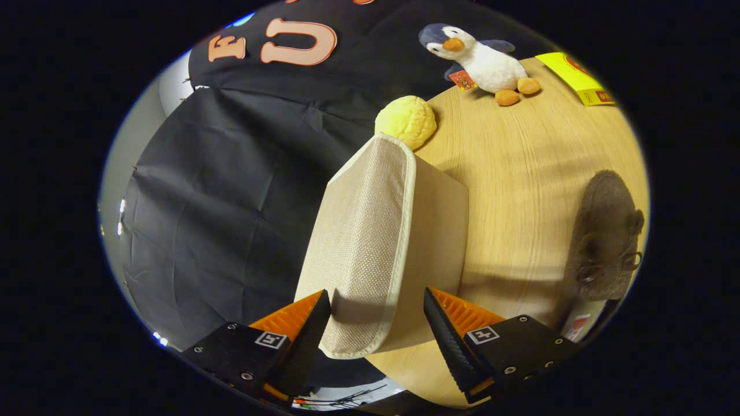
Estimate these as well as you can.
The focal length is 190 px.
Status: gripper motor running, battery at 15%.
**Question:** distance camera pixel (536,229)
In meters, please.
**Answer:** 0.156

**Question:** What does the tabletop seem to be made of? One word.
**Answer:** Wood

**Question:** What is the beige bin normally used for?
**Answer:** Storing things

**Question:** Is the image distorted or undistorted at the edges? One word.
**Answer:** Distorted

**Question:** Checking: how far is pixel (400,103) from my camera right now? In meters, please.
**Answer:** 0.379

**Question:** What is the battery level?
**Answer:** 15%

